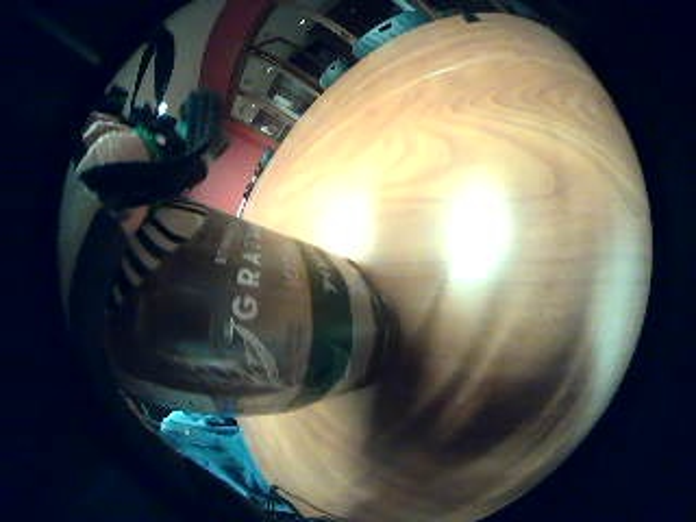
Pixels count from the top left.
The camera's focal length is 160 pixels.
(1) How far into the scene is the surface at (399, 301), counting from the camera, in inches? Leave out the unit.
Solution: 2.7
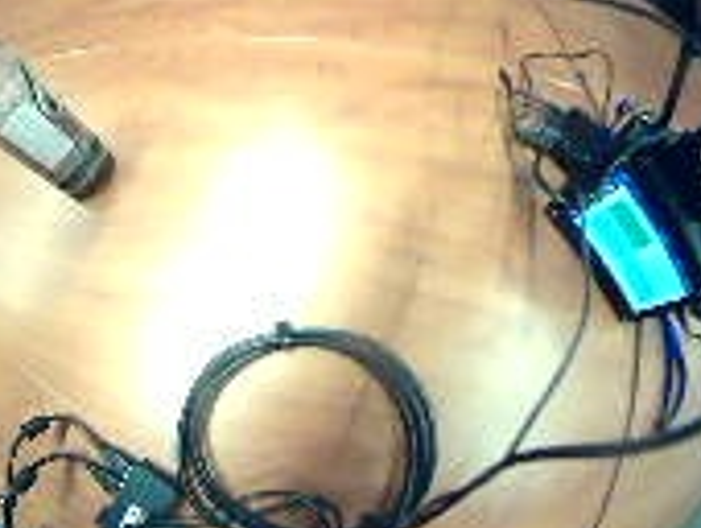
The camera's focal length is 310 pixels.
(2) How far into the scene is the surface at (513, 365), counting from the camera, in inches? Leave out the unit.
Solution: 8.5
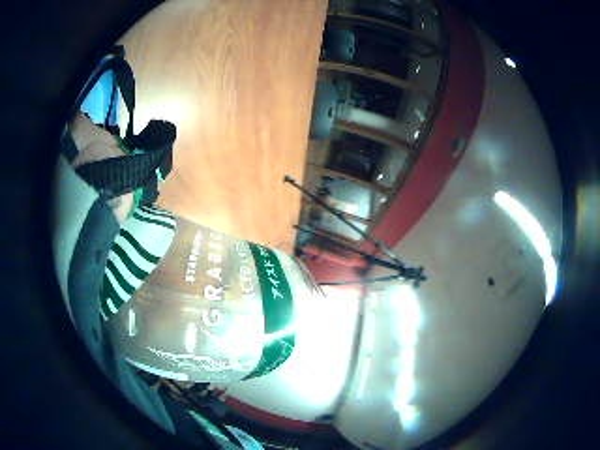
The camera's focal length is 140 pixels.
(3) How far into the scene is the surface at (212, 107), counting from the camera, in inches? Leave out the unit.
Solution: 7.6
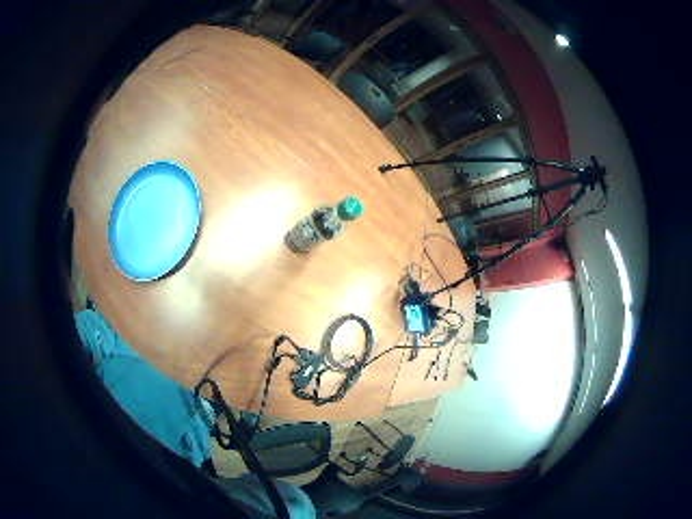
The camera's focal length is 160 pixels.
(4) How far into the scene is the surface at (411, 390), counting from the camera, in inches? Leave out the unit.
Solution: 21.3
